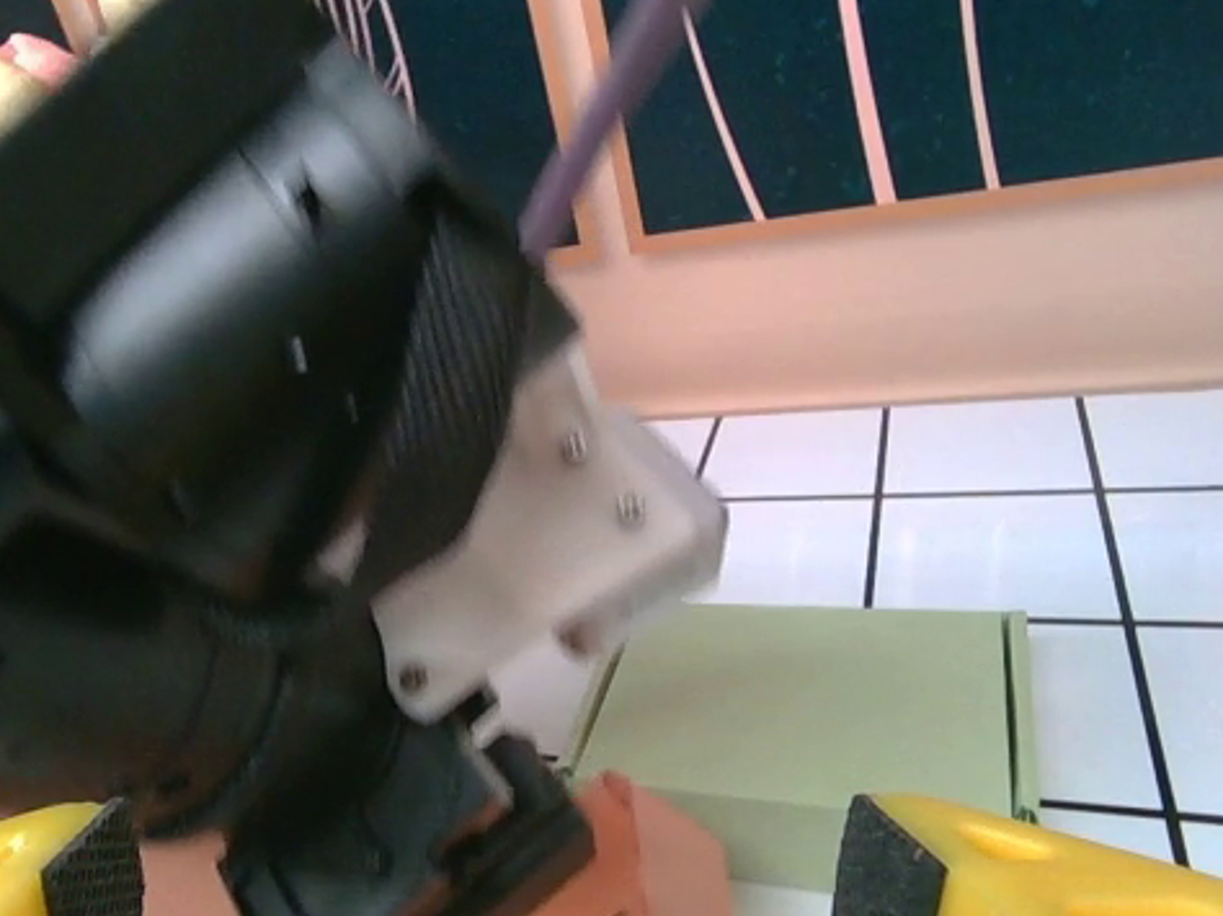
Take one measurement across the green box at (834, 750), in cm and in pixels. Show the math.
Real span: about 14.9 cm
Edges: (577, 744), (1033, 755)
Span in the image = sqrt((1033 - 577)^2 + (755 - 744)^2) = 456 px
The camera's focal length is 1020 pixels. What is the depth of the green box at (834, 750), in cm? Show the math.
Distance = focal length * real span / span in the image = 1020 * 14.9 / 456 = 33.3 cm
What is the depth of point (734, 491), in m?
0.571
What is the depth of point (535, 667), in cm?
48.2
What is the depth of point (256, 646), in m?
0.165
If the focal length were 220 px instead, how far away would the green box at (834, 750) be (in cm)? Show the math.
Distance = focal length * real span / span in the image = 220 * 14.9 / 456 = 7.2 cm
